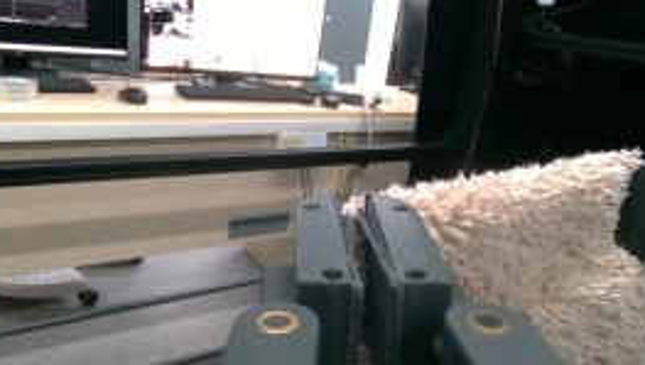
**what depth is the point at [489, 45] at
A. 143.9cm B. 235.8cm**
A

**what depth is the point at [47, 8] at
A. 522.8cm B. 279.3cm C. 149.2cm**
C

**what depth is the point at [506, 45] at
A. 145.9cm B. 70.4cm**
A

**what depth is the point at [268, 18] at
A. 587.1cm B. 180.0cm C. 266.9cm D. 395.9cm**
B

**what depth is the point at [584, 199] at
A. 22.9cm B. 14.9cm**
B

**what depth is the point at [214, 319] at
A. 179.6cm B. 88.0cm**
A

